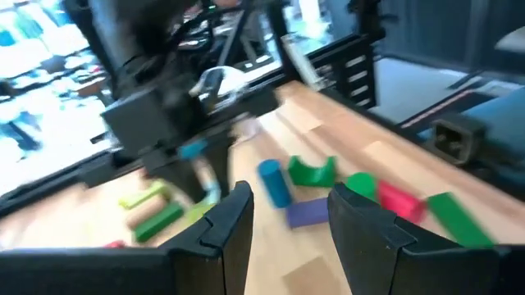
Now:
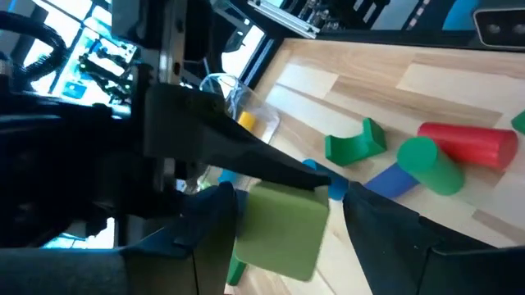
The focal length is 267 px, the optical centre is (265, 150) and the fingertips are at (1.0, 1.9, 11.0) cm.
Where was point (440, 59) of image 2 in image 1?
[399, 145]
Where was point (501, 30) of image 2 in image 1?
[444, 140]
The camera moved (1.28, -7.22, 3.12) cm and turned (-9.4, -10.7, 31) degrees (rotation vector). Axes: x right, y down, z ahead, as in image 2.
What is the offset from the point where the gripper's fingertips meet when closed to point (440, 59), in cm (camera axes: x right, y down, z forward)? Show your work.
Same point in image 1: (399, 145)
Lens distortion: small
With the camera's turn undone = (399, 145) rotated by (9.4, 10.7, -31) degrees = (435, 4)
Shift in y = 4 − 59 = -55 px
Pixels from centre = 4 − 150 = -146 px
Depth = (focal length × move down − pixels from centre × move ahead) ÷ shift = (267 × (-7.22) − (-146) × 3.12) ÷ (-55) = (-1927.74 − (-455.52)) ÷ (-55) = -1472.22 ÷ (-55) = 26.8 cm
Right of the camera ≈ 18.0 cm
Down from the camera ≈ -9.2 cm
From the fingertips = (right, down, depth) − fingertips = (18.0, -9.2, 26.8) − (1.0, 1.9, 11.0) = (17.0, -11.1, 15.8) cm
Would closing now pinch that exact spot? no
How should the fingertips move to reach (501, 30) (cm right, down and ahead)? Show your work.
Same point in image 1: (444, 140)
Lens distortion: small
With the camera's turn undone = (444, 140) rotated by (9.4, 10.7, -31) degrees = (486, -35)
Shift in y = -35 − 30 = -65 px
Pixels from centre = -35 − 150 = -185 px
Depth = (focal length × move down − pixels from centre × move ahead) ÷ shift = (267 × (-7.22) − (-185) × 3.12) ÷ (-65) = (-1927.74 − (-577.2)) ÷ (-65) = -1350.54 ÷ (-65) = 20.8 cm
Right of the camera ≈ 18.7 cm
Down from the camera ≈ -9.4 cm
From the fingertips = (right, down, depth) − fingertips = (18.7, -9.4, 20.8) − (1.0, 1.9, 11.0) = (17.7, -11.3, 9.8) cm
Would closing now pinch that exact spot? no
